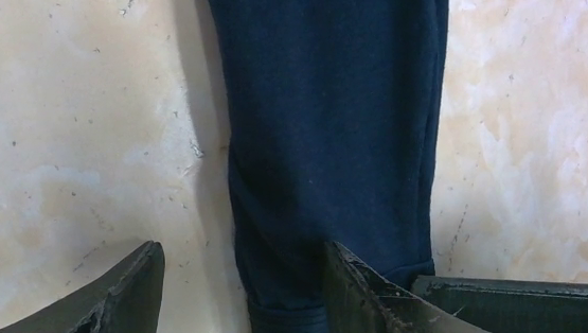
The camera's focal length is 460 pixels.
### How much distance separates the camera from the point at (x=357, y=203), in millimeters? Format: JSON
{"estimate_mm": 169}

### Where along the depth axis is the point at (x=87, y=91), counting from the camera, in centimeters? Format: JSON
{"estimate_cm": 13.4}

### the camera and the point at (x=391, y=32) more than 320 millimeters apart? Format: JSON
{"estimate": false}

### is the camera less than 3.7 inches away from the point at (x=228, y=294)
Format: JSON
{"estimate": false}

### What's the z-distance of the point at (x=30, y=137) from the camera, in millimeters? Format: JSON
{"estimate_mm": 127}

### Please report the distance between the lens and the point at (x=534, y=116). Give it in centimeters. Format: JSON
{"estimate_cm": 24.1}

